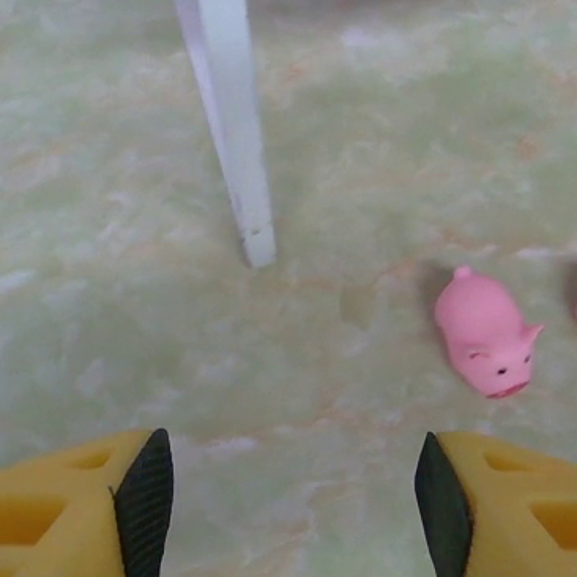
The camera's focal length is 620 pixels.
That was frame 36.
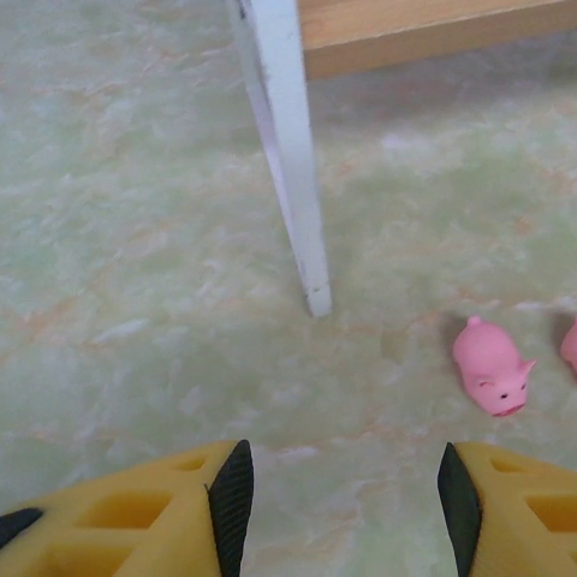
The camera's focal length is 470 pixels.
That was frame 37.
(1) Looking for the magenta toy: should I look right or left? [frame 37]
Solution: right
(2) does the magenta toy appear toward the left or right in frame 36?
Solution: right
